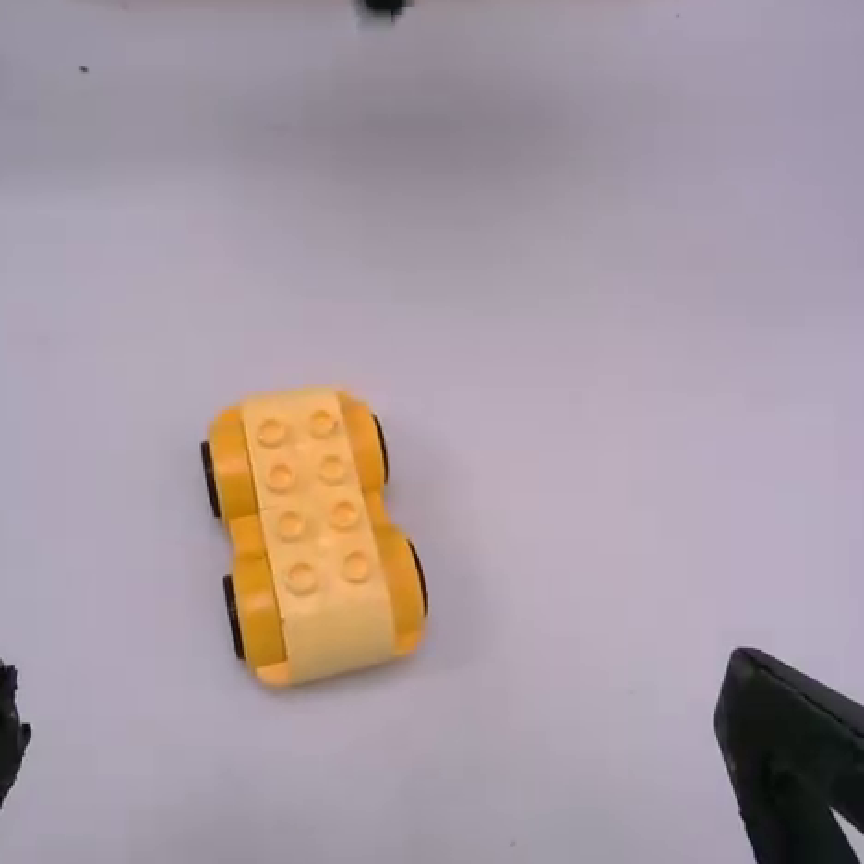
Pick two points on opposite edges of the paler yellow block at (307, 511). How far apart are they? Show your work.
Real size: about 8.7 cm
Opposite edges: (283, 395), (342, 673)
Apparent size = sqrt((342 - 283)^2 + (673 - 395)^2) = 284 px
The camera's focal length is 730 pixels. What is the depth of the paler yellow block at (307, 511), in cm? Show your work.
Distance = focal length * real size / apparent size = 730 * 8.7 / 284 = 22.4 cm
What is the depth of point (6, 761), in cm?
9.2
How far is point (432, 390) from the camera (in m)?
0.286
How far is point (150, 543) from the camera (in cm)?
24.6
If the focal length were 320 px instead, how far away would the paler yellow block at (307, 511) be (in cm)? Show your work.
Distance = focal length * real size / apparent size = 320 * 8.7 / 284 = 9.8 cm
